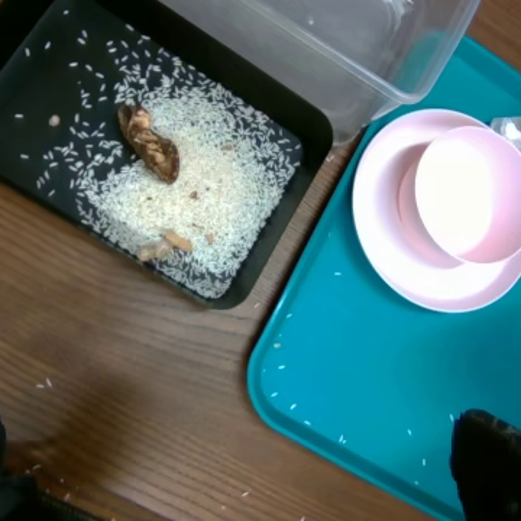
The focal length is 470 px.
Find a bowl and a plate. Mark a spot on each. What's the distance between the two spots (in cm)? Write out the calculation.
Bowl: pixel (475, 180), depth: about 43.2 cm
Plate: pixel (449, 288), depth: about 41.9 cm
Difference in the image plane: about 10.4 cm
Depth difference = 43.2 - 41.9 = 1.3 cm
Total distance = sqrt(difference in the image plane^2 + depth difference^2) = sqrt(10.4^2 + 1.3^2) = 10.5 cm
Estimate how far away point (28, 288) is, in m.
0.362
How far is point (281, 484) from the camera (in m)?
0.389
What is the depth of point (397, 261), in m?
0.415
